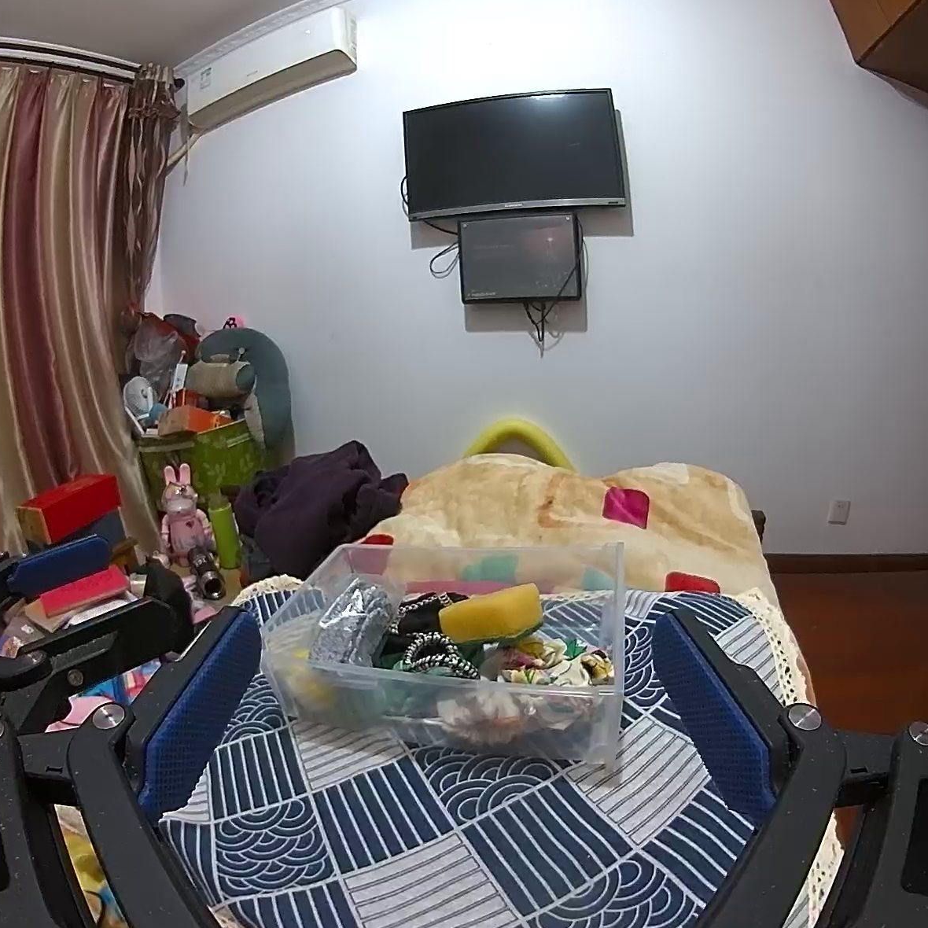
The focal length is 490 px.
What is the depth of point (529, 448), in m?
1.700
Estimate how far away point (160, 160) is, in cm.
163.3
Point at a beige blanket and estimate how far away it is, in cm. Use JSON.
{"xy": [586, 512], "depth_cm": 83.6}
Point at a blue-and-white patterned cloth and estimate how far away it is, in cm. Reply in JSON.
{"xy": [468, 842], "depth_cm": 22.0}
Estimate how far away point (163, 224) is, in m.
1.837
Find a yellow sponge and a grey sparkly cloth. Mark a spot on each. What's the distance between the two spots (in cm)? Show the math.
Yellow sponge: pixel (491, 612), depth ≈ 30.0 cm
Grey sparkly cloth: pixel (351, 620), depth ≈ 32.0 cm
Gap across the image ≈ 9.5 cm
Depth gap = 32.0 - 30.0 = 2.0 cm
Distance = sqrt(gap across the image^2 + depth gap^2) = sqrt(9.5^2 + 2.0^2) = 9.7 cm
